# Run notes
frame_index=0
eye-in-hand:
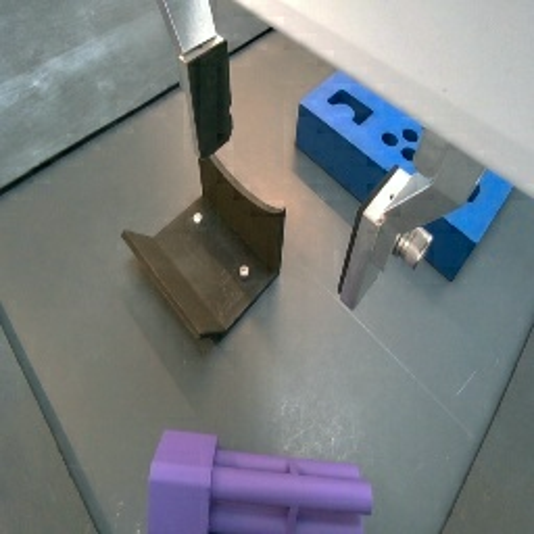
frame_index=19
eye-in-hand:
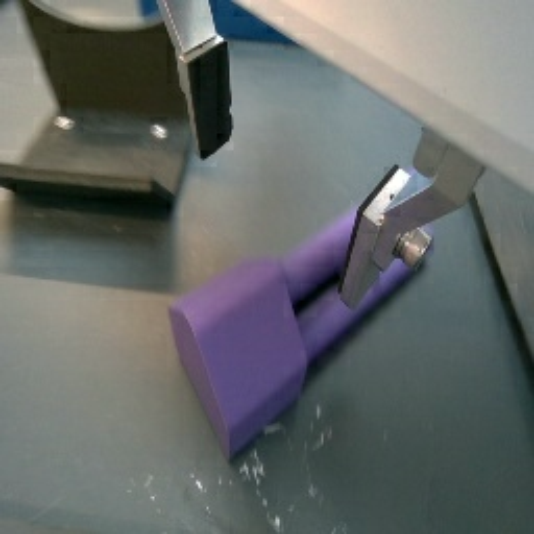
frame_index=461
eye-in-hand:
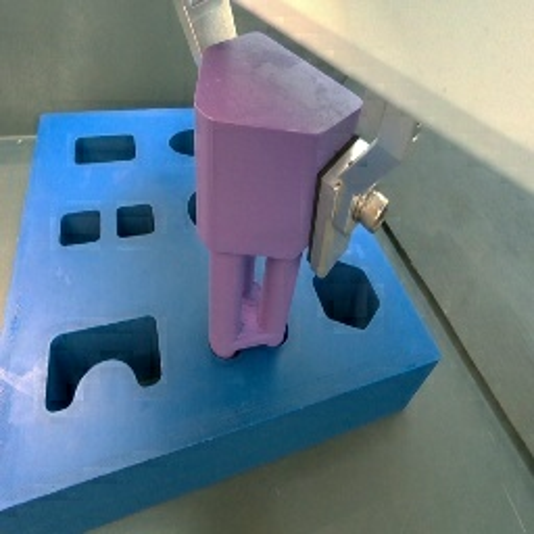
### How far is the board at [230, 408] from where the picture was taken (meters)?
0.155

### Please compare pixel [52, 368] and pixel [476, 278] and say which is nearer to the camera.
pixel [52, 368]

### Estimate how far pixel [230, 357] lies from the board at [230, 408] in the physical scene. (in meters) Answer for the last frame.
0.021

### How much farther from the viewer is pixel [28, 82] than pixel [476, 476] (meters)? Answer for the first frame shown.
0.146

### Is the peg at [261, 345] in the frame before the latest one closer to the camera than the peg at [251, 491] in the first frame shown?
Yes

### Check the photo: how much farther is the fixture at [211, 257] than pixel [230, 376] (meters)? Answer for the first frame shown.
0.049

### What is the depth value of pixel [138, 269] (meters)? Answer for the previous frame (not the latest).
0.195

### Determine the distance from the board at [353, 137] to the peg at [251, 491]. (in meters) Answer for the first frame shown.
0.294

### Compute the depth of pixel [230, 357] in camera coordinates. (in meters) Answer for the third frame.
0.169

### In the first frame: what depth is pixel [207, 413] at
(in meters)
0.278

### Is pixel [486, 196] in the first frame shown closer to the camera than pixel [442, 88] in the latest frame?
No

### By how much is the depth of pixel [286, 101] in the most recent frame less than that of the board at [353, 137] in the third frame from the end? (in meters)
0.262

